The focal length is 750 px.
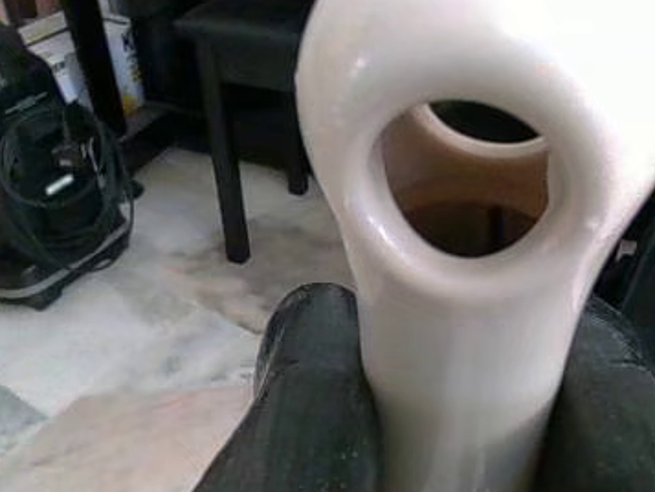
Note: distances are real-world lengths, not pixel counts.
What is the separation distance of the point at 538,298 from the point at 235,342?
1.150 meters

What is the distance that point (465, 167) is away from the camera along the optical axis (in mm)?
70

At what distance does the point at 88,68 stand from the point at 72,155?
266 mm

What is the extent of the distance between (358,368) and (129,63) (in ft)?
5.413

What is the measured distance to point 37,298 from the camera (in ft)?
4.114

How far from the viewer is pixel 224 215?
1.309 m

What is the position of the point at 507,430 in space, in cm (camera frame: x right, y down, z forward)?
(1.8, 1.8, 7.3)

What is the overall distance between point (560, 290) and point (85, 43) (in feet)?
4.792

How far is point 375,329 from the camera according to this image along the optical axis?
70 mm

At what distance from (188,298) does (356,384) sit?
4.055ft

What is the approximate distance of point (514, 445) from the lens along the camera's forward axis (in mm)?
75

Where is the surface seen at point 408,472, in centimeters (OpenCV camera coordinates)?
(0.9, 2.5, 8.0)

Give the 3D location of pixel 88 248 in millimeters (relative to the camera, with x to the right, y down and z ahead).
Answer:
(-394, 7, 1283)

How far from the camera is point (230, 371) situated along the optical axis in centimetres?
113.8

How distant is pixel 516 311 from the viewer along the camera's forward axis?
2.47 inches

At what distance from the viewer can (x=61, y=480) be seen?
0.999 metres

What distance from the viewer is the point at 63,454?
1035 mm

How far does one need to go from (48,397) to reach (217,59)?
0.550m
